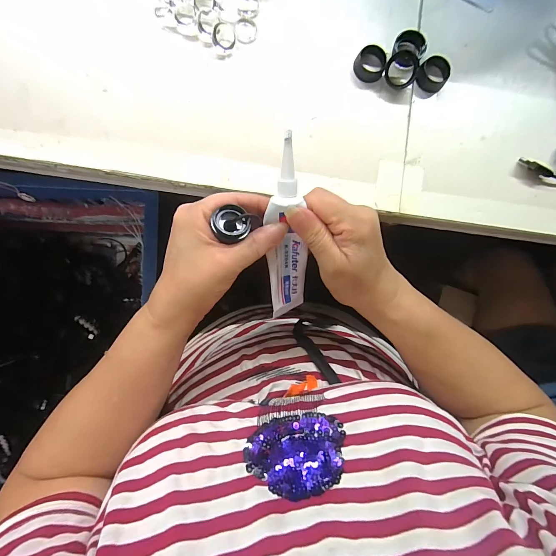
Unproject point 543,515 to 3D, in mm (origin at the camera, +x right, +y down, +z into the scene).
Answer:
(155, 139, 172)

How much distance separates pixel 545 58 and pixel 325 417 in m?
0.402

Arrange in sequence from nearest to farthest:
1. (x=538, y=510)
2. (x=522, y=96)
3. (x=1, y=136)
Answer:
(x=538, y=510) → (x=1, y=136) → (x=522, y=96)

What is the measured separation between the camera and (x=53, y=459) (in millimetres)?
240

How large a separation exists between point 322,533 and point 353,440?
6.0cm

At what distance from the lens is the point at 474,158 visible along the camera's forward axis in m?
0.283

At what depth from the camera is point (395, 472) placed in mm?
191

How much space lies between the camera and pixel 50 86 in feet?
0.842

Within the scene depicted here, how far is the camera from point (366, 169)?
27.7cm

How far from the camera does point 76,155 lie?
256 millimetres

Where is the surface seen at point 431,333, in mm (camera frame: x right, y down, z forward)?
(136, 49, 262)

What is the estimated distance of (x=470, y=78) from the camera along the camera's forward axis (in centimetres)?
28.6

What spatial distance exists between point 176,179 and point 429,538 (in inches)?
12.08

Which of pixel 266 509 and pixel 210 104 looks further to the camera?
pixel 210 104

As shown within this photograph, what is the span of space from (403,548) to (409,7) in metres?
0.427

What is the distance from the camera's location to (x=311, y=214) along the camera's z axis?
21.6cm

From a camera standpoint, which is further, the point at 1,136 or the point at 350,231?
the point at 1,136

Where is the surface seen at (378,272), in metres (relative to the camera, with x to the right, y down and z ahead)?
(0.079, -0.004, 0.234)

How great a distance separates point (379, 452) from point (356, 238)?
149mm

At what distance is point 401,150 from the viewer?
0.911 feet

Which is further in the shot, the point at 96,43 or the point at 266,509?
the point at 96,43

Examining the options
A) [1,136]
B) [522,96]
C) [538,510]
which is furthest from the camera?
[522,96]

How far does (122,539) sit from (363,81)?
1.258 feet
